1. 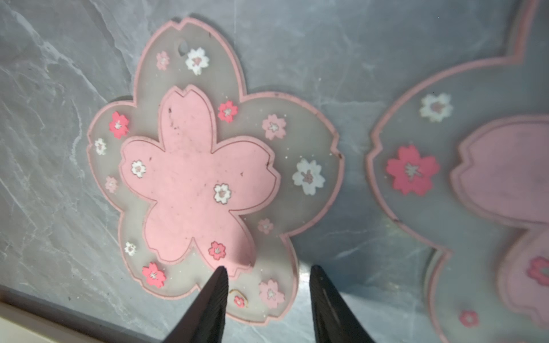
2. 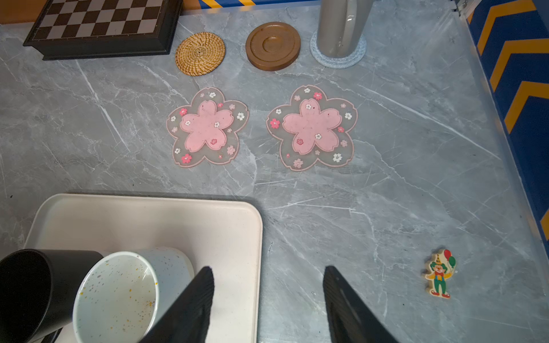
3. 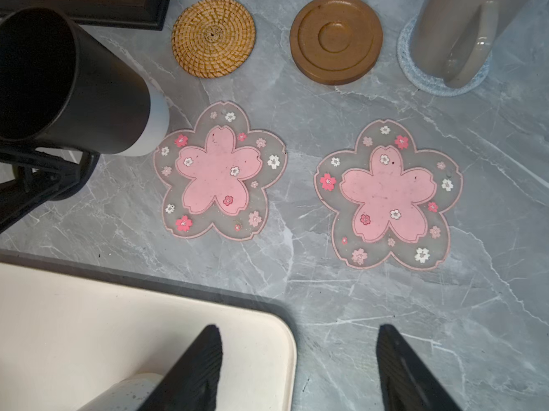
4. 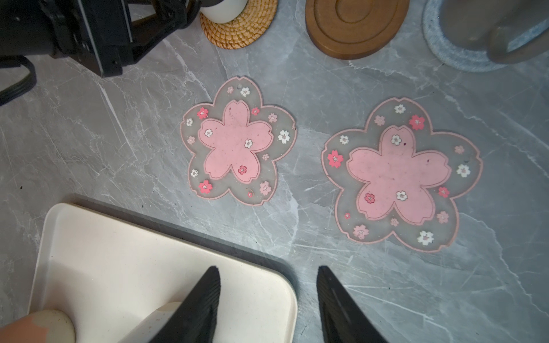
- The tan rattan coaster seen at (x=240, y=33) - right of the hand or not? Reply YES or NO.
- NO
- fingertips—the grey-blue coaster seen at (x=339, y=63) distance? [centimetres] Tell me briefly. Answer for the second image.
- 37.6 centimeters in a straight line.
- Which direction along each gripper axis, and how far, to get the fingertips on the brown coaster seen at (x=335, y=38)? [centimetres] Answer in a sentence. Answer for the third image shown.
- I'd say 4.9 centimeters right, 8.0 centimeters up and 30.7 centimeters forward.
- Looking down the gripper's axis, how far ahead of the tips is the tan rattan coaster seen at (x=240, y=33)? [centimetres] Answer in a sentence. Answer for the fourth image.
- I'd say 23.1 centimeters.
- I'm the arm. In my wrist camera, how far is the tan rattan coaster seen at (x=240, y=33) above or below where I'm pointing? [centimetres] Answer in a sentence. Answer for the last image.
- You need 11.9 centimeters up.
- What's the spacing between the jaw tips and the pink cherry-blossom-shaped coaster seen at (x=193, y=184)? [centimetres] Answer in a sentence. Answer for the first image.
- Distance is 5.9 centimeters.
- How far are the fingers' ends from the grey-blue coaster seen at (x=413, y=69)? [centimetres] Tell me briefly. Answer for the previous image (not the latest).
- Around 31.1 centimeters to the grey-blue coaster seen at (x=413, y=69).
